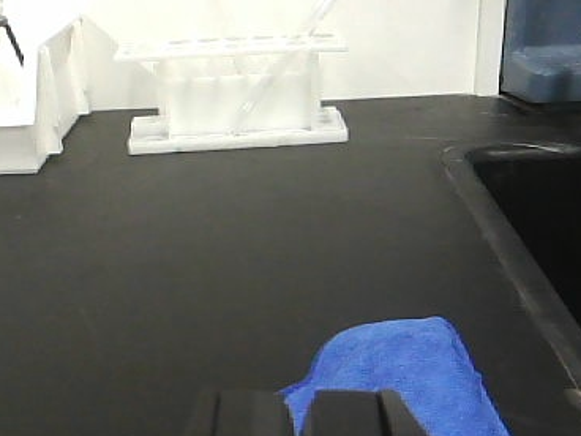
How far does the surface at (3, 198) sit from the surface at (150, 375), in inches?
12.5 in
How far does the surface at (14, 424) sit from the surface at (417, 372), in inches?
7.9 in
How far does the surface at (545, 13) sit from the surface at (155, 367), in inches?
24.8 in
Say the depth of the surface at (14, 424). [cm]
39.0 cm
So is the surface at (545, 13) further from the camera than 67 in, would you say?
Nope
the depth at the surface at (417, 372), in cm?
35.2 cm
